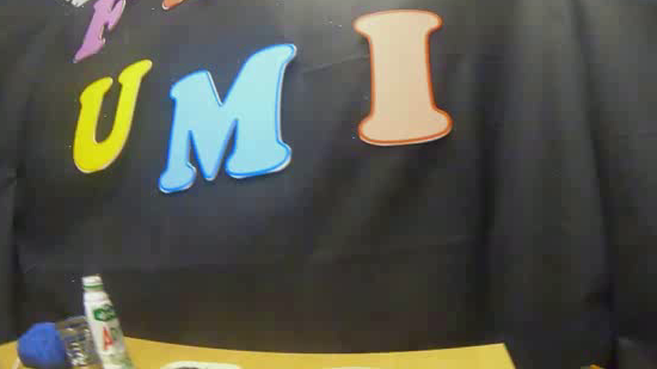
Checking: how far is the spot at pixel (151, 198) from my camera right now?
It's 86.3 cm away.
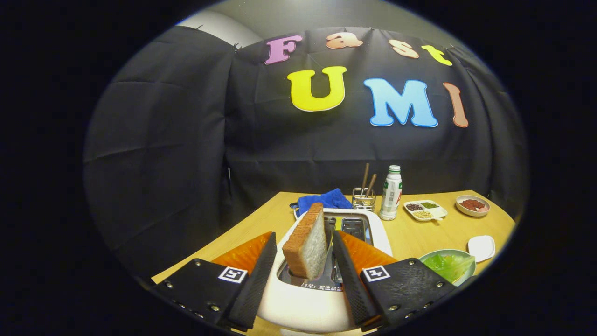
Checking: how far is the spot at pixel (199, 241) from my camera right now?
It's 63.2 cm away.
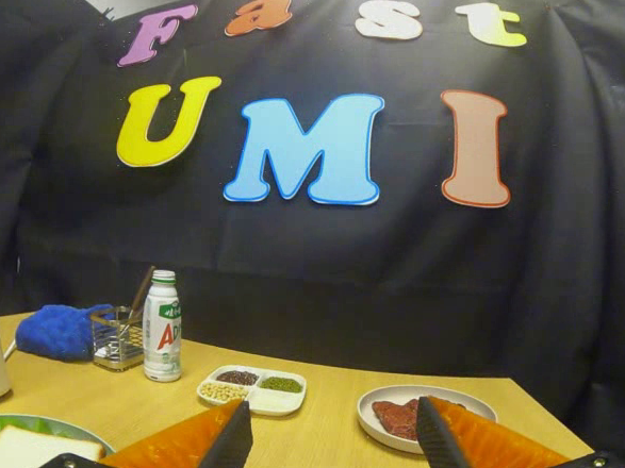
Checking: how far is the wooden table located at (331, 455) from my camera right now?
It's 31.4 cm away.
